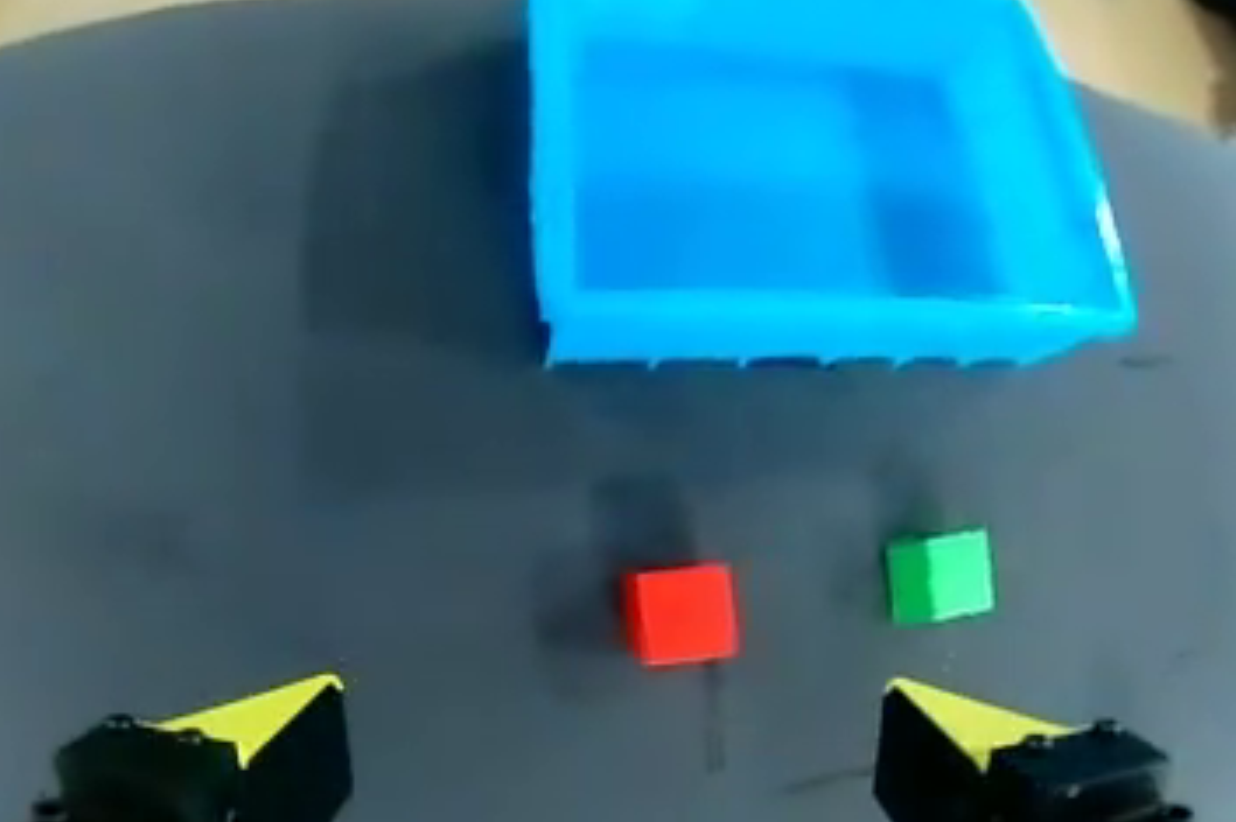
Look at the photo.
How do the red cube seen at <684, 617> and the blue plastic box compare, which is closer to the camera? red cube
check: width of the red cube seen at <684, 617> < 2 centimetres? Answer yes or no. No.
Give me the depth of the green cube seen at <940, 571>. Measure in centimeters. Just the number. 24.0
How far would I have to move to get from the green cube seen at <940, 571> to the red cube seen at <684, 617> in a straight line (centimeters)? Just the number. 9.6
